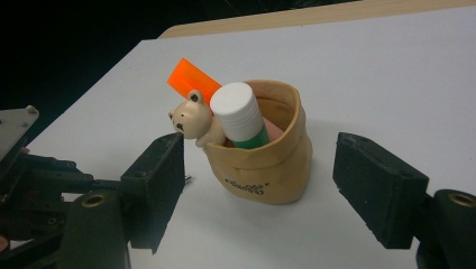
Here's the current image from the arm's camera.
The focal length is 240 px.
- How much is the width of the white cap? (Unit: m)
- Best guess: 0.023 m.
- real length of the white cap? (Unit: m)
- I make the white cap about 0.034 m.
- depth of the white cap
(Unit: m)
- That's 0.133 m.
